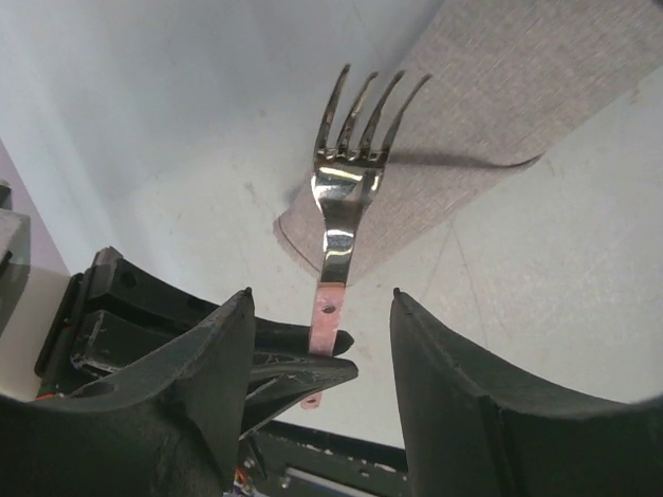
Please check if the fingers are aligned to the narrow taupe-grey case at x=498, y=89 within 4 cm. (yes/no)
No.
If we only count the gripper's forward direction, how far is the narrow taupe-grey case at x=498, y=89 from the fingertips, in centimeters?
12.1 cm.
